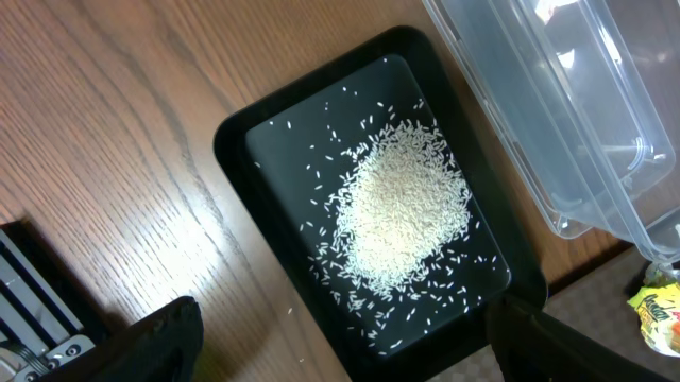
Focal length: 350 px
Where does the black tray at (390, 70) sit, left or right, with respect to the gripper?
Right.
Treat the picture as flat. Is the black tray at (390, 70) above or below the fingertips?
Above.
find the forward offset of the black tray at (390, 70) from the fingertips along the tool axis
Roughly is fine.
0.25 m.
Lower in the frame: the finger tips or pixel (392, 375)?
Pixel (392, 375).
